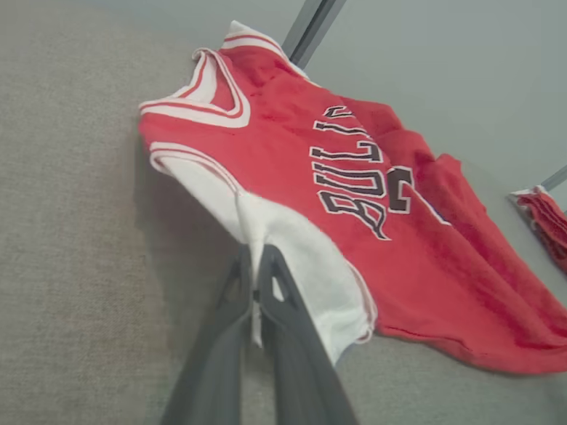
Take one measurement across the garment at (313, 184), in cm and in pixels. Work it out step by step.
Real size ~ 34.8 cm
Edge pixels: (193, 76), (523, 373)
Size in the image = sqrt((523 - 193)**2 + (373 - 76)**2) = 444 px
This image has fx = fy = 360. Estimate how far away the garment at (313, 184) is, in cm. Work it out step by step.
Distance = focal length * real size / size in the image = 360 * 34.8 / 444 = 28.2 cm
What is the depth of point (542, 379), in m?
0.292
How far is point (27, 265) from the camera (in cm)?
14.9
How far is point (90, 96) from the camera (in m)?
0.228
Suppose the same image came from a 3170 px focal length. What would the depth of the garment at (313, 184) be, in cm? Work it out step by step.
Distance = focal length * real size / size in the image = 3170 * 34.8 / 444 = 248.5 cm
